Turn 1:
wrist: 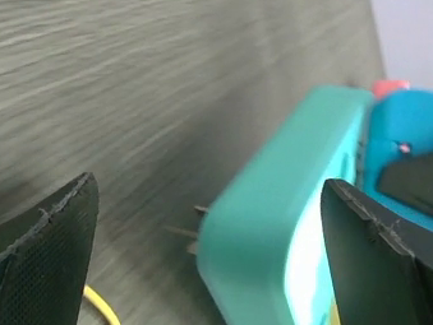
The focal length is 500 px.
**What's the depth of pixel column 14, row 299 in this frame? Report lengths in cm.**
9 centimetres

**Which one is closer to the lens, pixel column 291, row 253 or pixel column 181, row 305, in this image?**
pixel column 291, row 253

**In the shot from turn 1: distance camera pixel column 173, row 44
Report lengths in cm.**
22 centimetres

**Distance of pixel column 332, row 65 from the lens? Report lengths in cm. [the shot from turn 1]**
43 centimetres

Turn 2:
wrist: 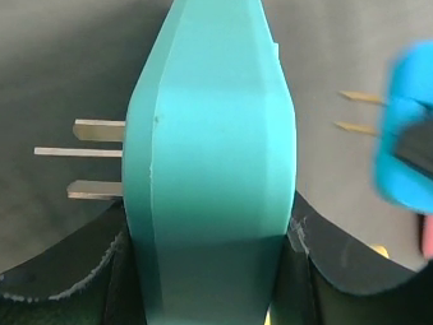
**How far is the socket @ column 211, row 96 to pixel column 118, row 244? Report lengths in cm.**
3 centimetres

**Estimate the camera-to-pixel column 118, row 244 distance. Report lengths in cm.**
10 centimetres

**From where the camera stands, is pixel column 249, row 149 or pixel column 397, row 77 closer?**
pixel column 249, row 149

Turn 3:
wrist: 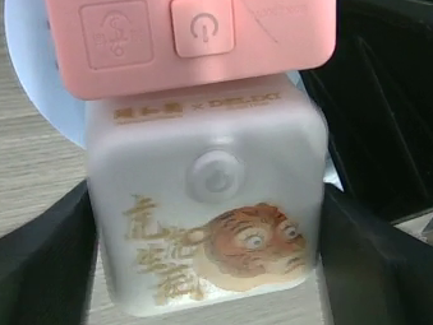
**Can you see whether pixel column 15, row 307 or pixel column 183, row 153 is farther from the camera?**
pixel column 183, row 153

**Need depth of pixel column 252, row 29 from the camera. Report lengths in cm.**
10 centimetres

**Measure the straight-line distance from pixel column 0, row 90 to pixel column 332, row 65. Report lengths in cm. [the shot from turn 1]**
33 centimetres

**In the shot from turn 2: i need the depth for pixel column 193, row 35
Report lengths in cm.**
12 centimetres

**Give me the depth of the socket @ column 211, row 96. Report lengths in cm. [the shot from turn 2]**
9 centimetres

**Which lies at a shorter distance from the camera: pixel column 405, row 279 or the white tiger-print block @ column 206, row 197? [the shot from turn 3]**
pixel column 405, row 279

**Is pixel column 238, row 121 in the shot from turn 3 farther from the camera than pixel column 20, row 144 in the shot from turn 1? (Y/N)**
N

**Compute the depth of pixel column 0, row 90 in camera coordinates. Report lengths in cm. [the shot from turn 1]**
14 centimetres

